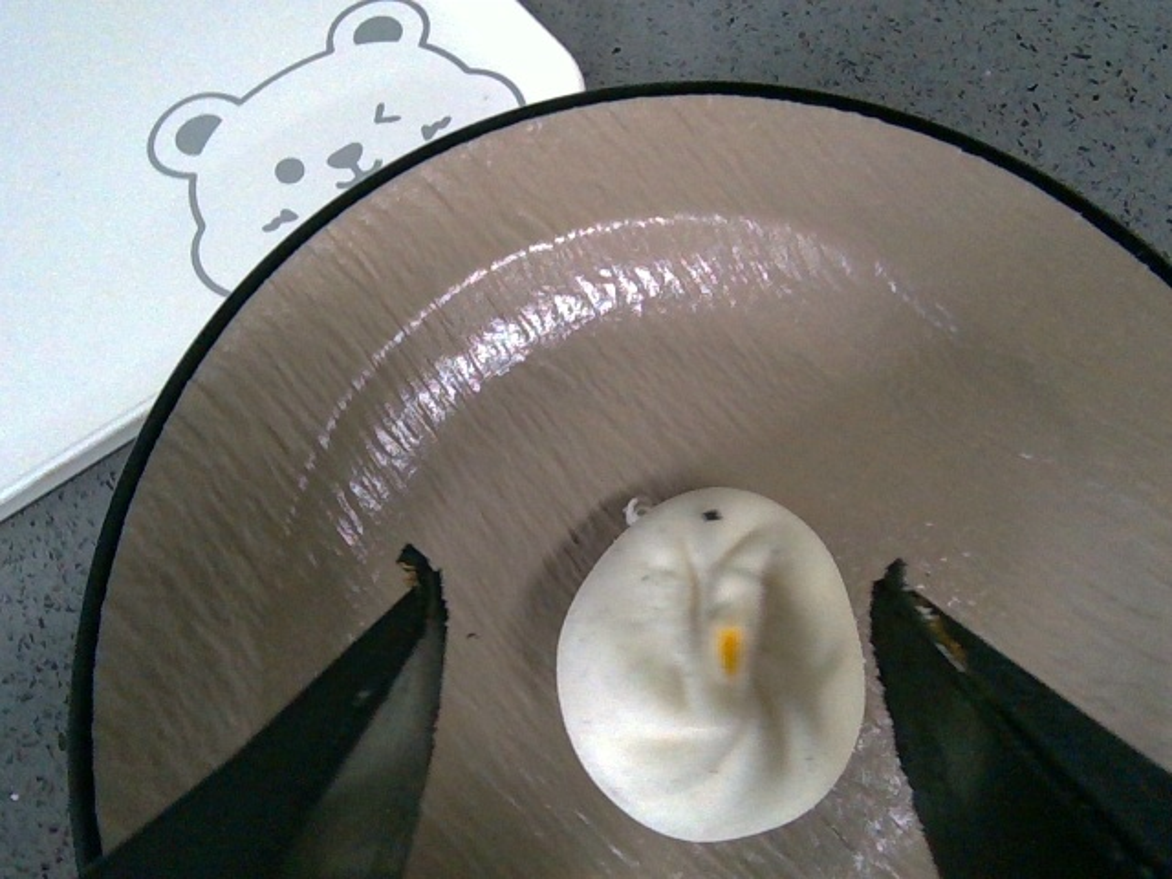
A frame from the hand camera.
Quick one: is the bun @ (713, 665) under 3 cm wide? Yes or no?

No.

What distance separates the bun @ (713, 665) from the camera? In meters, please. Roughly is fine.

0.12 m.

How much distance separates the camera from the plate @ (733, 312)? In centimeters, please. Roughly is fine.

17 cm.

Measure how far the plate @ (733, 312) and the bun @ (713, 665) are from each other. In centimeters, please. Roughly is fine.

8 cm.

